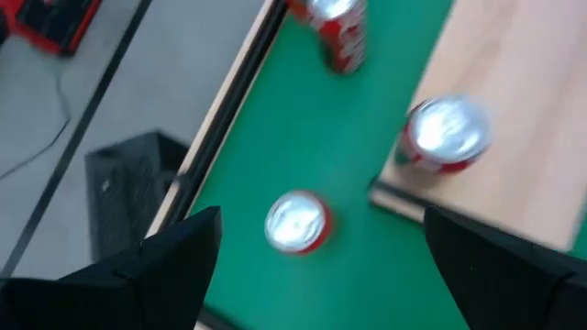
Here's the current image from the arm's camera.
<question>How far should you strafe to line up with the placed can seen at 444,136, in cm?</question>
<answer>10.1 centimeters right</answer>
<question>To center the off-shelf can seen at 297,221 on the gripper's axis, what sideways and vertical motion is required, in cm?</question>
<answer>1.0 centimeters left and 8.5 centimeters down</answer>
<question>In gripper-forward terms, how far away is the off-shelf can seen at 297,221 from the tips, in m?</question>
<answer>0.145 meters</answer>
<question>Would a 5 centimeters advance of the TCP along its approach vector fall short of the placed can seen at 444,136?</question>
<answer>Yes</answer>
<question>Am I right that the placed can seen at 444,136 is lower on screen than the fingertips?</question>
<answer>No</answer>
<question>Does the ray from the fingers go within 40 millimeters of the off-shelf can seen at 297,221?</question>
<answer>No</answer>
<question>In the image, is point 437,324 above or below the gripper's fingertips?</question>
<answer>Below</answer>
